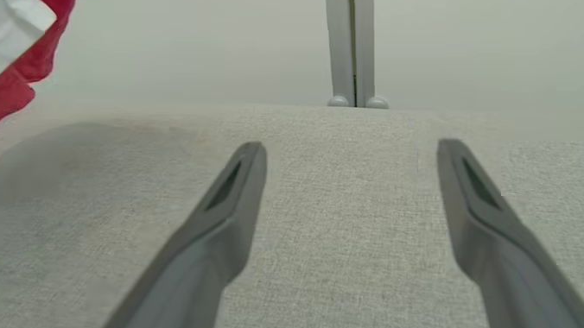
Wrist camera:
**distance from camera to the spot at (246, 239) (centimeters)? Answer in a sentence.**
The spot at (246, 239) sits 9.1 centimeters from the camera.

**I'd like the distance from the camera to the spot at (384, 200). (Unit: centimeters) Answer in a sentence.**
The spot at (384, 200) is at a depth of 29.5 centimeters.

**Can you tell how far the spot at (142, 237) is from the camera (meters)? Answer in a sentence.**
Relative to the camera, the spot at (142, 237) sits at a depth of 0.294 meters.

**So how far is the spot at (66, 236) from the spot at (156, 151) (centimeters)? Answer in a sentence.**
The direct distance between the spot at (66, 236) and the spot at (156, 151) works out to 10.6 centimeters.

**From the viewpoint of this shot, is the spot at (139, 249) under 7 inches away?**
No

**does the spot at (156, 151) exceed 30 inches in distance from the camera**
No

